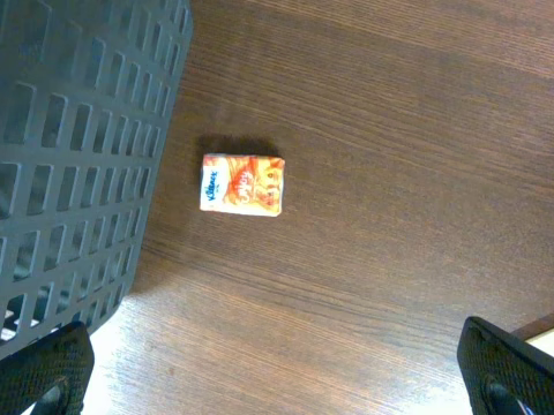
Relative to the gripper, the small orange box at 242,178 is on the left.
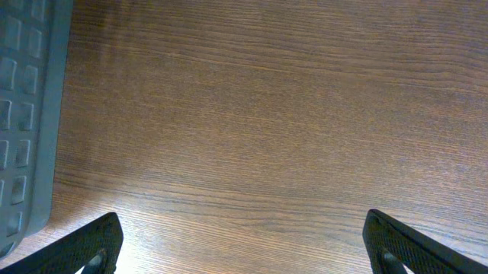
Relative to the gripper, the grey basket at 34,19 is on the left.
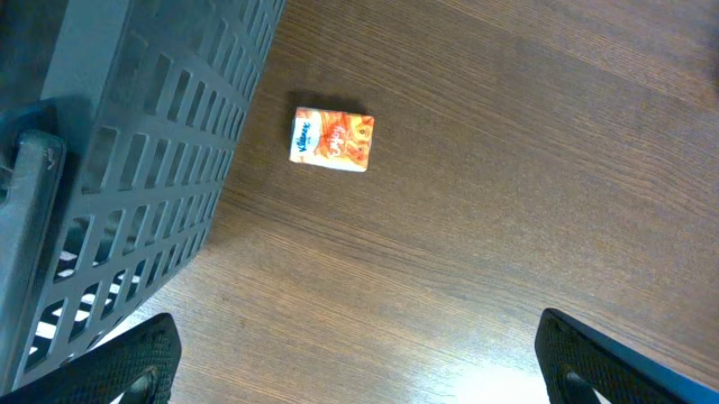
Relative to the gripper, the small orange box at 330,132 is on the left.
